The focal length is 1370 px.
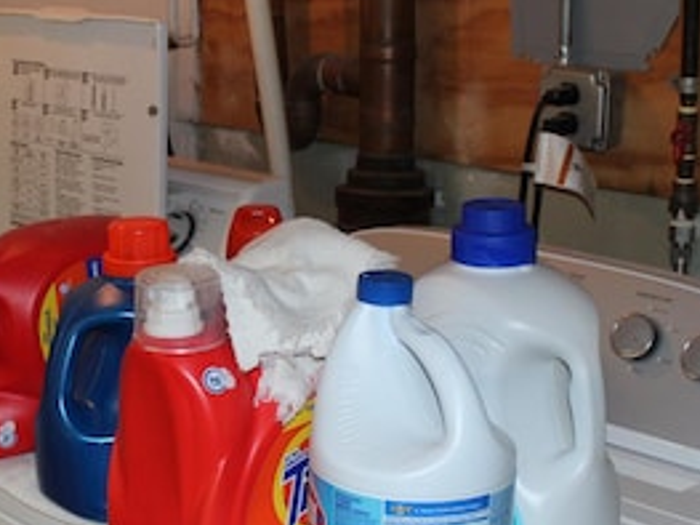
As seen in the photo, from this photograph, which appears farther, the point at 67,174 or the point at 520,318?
the point at 67,174

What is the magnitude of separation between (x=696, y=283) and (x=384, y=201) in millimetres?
679

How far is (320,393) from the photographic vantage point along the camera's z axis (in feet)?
3.25

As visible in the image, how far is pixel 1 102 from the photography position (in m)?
2.06

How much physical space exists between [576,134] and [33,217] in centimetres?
80

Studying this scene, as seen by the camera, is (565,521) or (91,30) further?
(91,30)

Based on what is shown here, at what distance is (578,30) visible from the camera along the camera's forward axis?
72.8 inches

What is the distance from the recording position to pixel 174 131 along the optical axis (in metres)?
2.52

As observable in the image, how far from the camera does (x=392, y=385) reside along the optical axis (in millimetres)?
983

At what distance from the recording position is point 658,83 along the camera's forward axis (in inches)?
70.4

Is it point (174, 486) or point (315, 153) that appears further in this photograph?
point (315, 153)

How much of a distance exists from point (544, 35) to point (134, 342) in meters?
0.98

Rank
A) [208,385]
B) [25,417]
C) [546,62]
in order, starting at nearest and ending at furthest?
[208,385]
[25,417]
[546,62]

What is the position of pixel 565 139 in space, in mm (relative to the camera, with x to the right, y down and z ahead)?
(276, -159, 1797)

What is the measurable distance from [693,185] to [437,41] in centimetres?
48

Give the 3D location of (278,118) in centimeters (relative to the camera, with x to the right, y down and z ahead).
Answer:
(-11, -22, 204)

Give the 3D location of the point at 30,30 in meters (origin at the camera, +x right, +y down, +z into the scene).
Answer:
(-0.48, -0.35, 2.00)

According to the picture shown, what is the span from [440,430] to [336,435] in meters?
0.08

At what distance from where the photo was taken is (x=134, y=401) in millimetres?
1073

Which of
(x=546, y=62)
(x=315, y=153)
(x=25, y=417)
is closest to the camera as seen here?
(x=25, y=417)

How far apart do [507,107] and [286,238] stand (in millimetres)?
847

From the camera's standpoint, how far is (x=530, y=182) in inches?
75.6

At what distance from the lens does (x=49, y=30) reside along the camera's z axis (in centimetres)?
197
